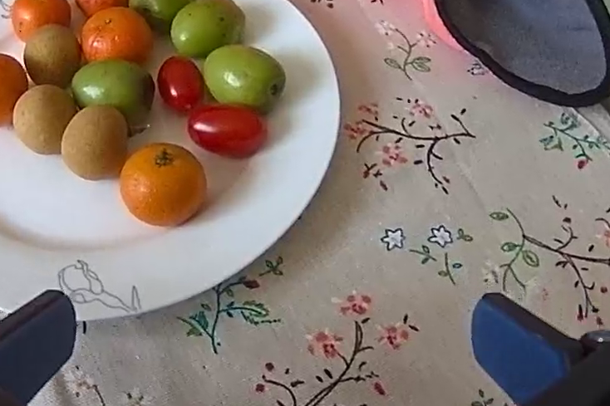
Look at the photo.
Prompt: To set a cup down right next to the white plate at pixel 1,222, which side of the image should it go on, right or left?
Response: left

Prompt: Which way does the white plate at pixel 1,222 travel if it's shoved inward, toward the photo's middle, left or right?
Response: right

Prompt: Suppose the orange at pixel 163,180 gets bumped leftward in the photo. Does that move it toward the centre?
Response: no

